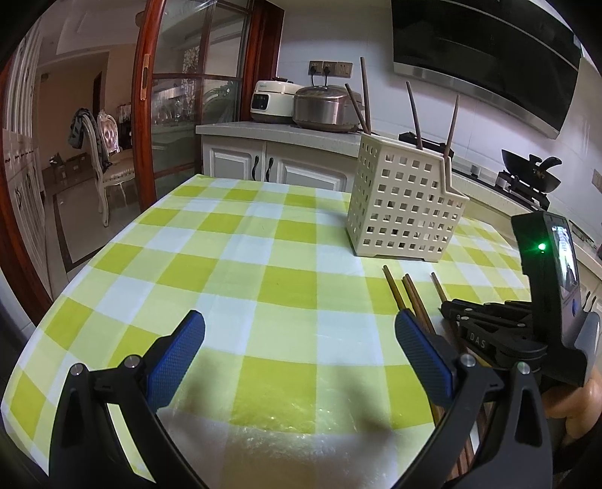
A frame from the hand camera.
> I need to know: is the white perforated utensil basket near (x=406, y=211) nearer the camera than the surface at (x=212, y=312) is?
no
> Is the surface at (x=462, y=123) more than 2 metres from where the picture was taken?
no
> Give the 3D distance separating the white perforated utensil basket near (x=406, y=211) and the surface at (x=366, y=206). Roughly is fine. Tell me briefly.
The distance is about 0.05 metres.
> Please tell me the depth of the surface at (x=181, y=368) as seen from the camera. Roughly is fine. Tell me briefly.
0.08 metres from the camera.
